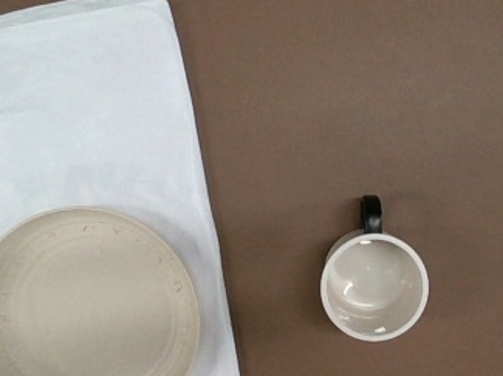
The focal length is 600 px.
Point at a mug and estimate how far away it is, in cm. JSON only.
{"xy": [375, 279], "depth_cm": 60.6}
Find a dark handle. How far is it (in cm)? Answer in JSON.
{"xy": [370, 209], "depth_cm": 56.9}
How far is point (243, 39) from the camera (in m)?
0.59
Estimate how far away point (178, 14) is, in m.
0.59
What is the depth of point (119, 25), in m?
0.59
